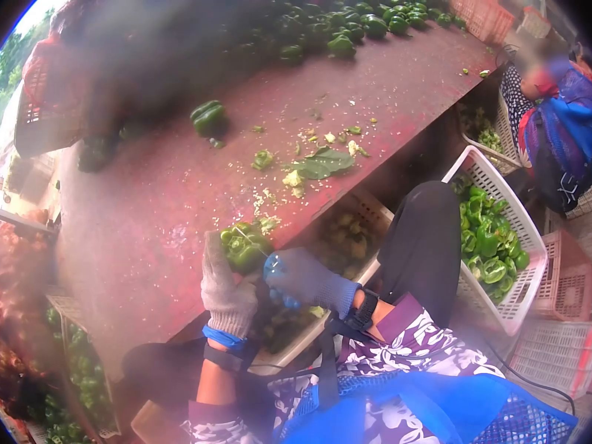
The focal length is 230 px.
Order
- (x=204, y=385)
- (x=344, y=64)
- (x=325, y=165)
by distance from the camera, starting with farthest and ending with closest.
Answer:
(x=344, y=64), (x=325, y=165), (x=204, y=385)

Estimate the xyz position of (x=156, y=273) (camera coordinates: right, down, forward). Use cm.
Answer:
(-31.5, 11.1, 43.4)

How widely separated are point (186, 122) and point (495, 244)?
0.935 metres

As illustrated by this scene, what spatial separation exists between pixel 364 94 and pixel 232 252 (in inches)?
19.25

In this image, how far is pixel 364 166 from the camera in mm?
445

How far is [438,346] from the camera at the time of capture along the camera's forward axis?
0.783ft

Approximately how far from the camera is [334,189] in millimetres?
442

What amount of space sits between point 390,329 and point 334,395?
0.424ft

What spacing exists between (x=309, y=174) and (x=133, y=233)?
1.482 feet

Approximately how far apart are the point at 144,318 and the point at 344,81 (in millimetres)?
772

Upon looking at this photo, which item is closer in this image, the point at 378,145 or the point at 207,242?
the point at 207,242

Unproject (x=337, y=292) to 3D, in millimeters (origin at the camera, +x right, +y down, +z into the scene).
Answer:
(52, 89, 277)

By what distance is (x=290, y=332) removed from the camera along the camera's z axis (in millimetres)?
593

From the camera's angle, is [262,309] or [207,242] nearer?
[207,242]

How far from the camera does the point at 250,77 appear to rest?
545 millimetres

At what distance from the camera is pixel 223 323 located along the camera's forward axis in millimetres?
298

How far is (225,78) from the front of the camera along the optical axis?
54.6cm

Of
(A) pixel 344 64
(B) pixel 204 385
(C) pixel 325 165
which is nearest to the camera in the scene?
(B) pixel 204 385

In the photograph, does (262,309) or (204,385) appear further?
(262,309)

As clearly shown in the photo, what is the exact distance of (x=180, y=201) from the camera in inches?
18.90

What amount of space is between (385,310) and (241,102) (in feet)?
1.886

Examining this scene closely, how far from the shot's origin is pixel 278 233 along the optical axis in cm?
42.6

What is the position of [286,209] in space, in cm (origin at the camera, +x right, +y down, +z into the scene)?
(-1.8, -2.5, 43.9)
